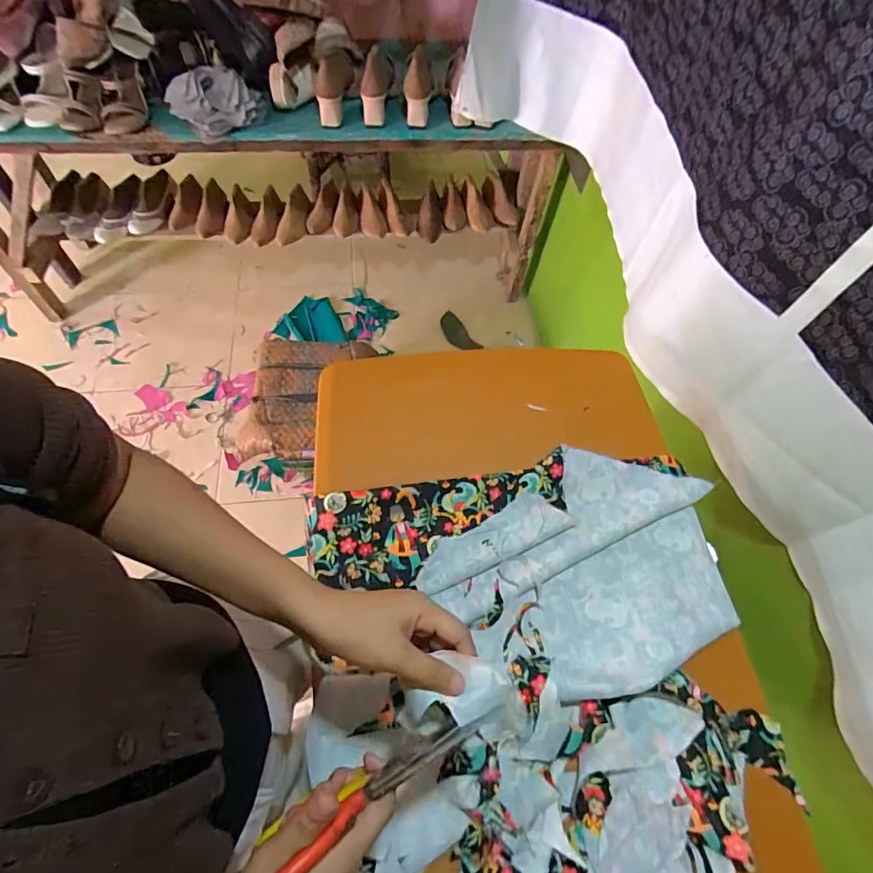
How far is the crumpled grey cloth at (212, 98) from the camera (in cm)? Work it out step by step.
Edge pixels: (181, 73), (242, 127)
Physical size: about 18.5 cm
Apparent size = sqrt((242 - 181)^2 + (127 - 73)^2) = 81 px
Focal length: about 470 px
Distance = focal length * physical size / apparent size = 470 * 18.5 / 81 = 107.3 cm
